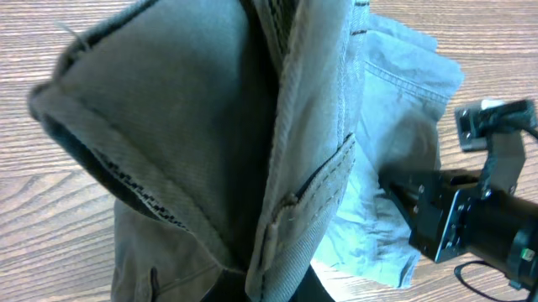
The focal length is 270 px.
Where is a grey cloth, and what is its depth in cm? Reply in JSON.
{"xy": [414, 79], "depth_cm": 32.5}
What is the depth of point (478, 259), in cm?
35.7
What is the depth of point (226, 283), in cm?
6.1
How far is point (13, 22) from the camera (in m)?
0.249
